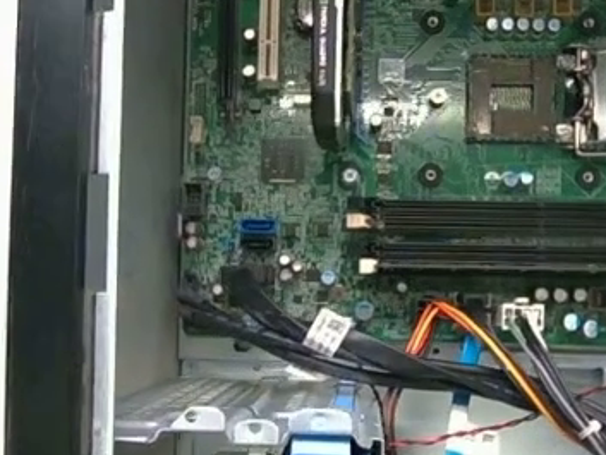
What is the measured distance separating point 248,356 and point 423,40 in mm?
176

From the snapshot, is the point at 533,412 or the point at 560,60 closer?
the point at 533,412

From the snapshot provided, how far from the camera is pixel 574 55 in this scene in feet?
1.070

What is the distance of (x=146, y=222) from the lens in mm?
281

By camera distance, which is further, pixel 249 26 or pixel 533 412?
pixel 249 26

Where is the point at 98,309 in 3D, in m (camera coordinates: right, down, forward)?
(-0.054, 0.022, 0.181)

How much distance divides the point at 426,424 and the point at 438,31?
0.191 m

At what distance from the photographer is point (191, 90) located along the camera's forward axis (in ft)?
1.117

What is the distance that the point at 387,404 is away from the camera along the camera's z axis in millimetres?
270

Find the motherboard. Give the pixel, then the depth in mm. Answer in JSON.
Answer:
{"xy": [467, 121], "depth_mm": 327}

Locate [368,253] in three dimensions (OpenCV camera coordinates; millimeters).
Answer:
(30, 12, 311)

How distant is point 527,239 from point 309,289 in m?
0.104

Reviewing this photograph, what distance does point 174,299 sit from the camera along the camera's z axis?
329 millimetres

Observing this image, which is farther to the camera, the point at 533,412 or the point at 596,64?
the point at 596,64

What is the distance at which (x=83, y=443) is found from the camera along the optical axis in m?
0.177

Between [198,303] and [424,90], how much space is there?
5.82 inches

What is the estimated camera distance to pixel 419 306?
12.42 inches

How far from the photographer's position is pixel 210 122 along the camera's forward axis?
0.338m
